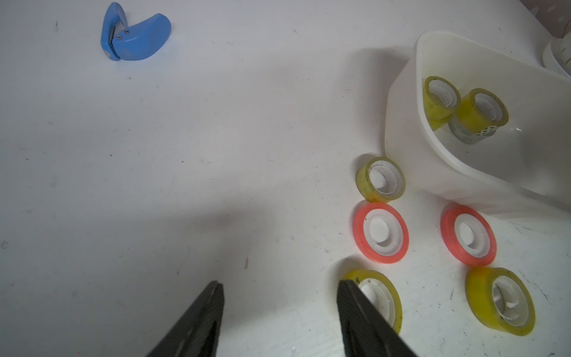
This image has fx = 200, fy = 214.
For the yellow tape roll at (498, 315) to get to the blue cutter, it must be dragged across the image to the left.
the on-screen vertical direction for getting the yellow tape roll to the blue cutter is up
